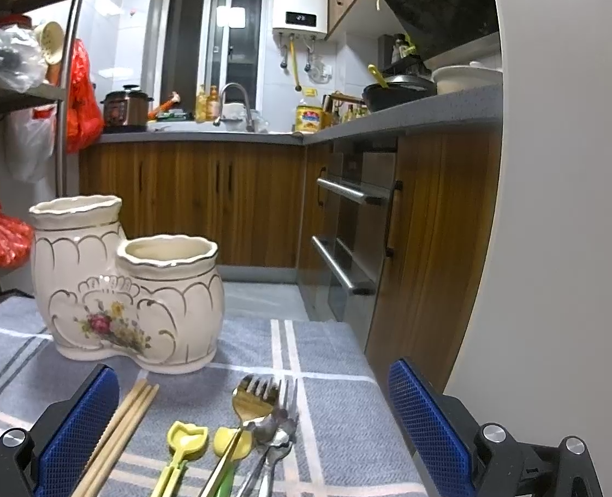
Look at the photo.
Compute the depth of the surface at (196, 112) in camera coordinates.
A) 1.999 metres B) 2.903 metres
A)
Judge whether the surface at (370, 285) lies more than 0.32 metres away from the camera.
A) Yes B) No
A)
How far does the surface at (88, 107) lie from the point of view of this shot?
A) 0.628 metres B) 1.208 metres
B)
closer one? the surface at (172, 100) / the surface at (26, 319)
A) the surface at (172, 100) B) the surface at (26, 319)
B)
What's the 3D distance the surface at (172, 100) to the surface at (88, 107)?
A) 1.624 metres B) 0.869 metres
B)
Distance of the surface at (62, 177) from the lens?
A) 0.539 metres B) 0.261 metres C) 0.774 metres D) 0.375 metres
C)
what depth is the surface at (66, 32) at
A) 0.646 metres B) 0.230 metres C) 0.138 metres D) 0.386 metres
A)
